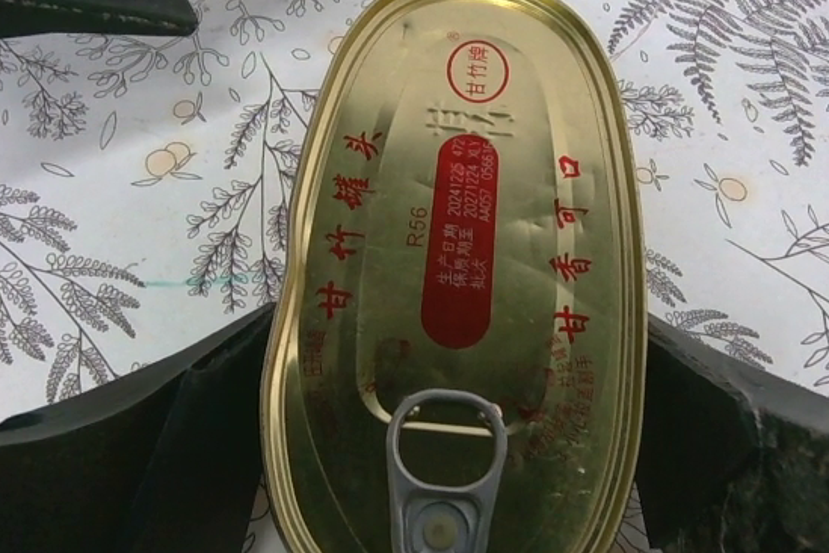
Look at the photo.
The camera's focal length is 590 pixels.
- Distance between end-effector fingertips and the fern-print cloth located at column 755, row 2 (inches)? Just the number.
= 7
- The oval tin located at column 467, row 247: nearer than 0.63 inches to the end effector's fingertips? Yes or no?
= No.
